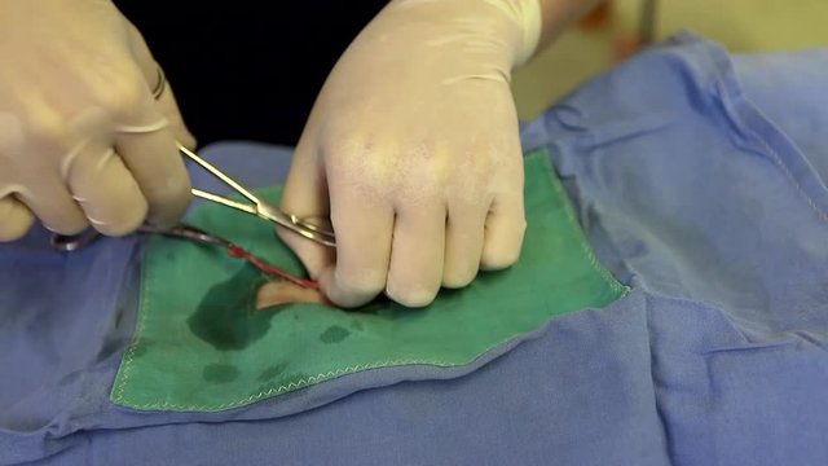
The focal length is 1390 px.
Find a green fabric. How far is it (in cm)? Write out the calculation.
Position in the image: (333, 342)
Edge pixels: (127, 350), (604, 272)
Apparent size = √((604 - 127)² + (350 - 272)²) = 483 px
True size ≈ 19.5 cm
Depth = focal length · true size / apparent size = 1390 · 19.5 / 483 = 56.1 cm
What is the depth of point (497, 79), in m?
0.599
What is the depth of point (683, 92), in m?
0.649
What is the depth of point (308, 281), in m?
0.598
